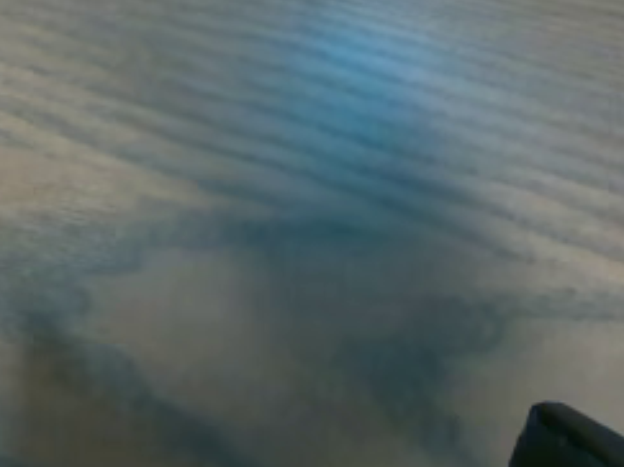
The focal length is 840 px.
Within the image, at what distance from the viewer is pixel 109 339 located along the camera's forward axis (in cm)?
19.6

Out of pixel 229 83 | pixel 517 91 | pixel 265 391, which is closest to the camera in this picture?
pixel 265 391

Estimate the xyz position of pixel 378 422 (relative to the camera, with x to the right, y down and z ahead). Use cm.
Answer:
(1.4, 4.3, 20.7)

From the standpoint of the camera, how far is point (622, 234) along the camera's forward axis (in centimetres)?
23.9

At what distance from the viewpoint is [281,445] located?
0.199 meters

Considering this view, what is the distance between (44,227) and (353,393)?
0.084m

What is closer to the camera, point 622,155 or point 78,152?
point 78,152

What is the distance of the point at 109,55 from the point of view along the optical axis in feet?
0.718

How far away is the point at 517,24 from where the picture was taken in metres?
0.254

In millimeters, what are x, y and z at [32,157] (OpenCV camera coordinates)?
(-71, -19, 205)

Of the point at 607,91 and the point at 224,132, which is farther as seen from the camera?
the point at 607,91

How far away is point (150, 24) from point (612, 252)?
0.442 feet

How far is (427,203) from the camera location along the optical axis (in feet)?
0.748

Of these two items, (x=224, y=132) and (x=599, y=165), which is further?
(x=599, y=165)

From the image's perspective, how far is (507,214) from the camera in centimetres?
23.3

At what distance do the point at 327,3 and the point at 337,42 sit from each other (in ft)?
0.042

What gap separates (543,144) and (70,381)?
0.140 metres

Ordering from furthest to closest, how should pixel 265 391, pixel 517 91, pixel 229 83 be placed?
1. pixel 517 91
2. pixel 229 83
3. pixel 265 391

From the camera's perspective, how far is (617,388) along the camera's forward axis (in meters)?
0.225

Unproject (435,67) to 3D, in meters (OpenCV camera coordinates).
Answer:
(0.033, -0.047, 0.242)

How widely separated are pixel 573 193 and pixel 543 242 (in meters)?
0.018

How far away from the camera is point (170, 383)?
197 mm

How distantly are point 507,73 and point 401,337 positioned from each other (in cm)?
8.4
